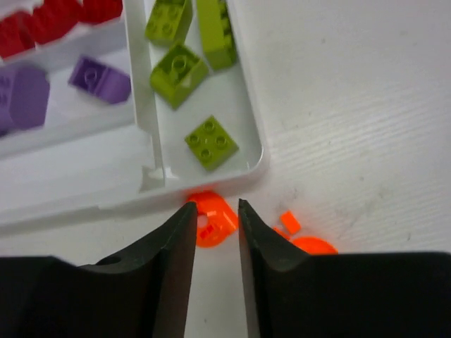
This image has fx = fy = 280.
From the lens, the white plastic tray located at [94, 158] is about 26.9 centimeters away.
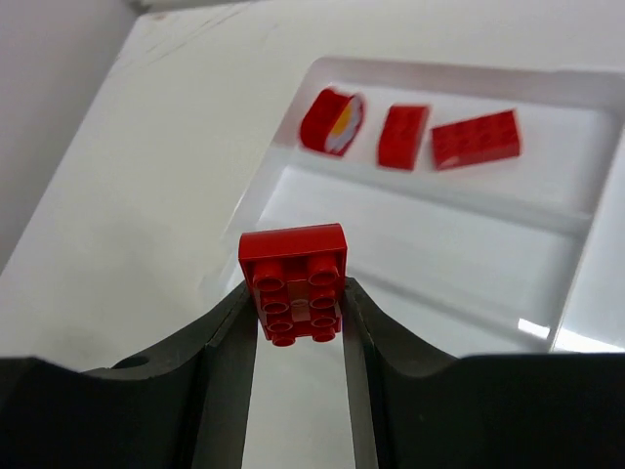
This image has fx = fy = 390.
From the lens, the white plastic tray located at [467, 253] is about 28.7 centimeters away.
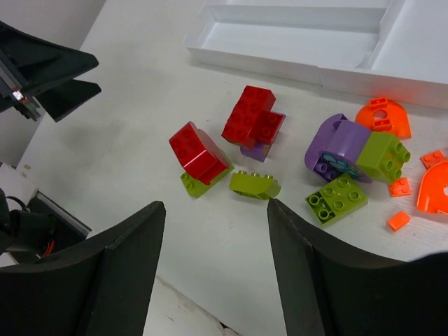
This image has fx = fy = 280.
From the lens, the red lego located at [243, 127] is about 28.7 centimeters away.
